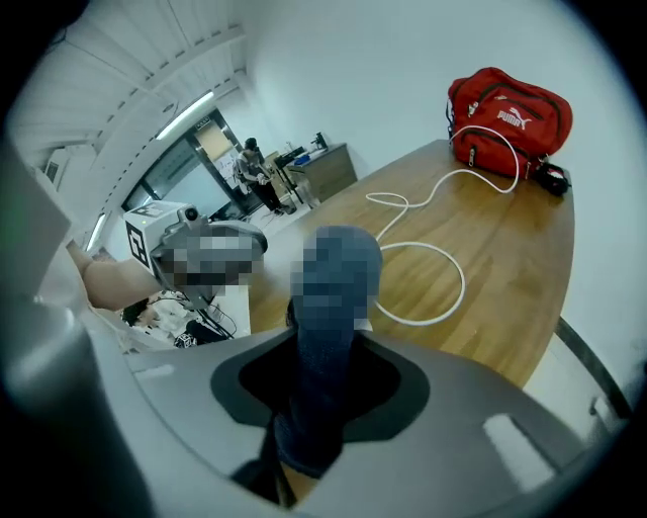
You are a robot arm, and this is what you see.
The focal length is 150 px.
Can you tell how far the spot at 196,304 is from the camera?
It's 18.0 cm away.
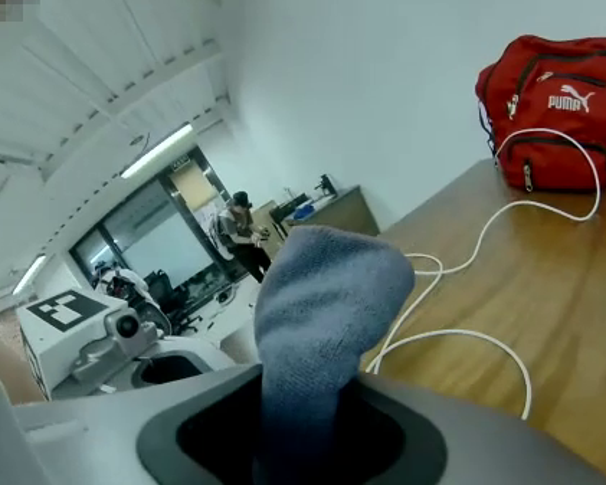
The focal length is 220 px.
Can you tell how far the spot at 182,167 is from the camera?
It's 386.7 cm away.
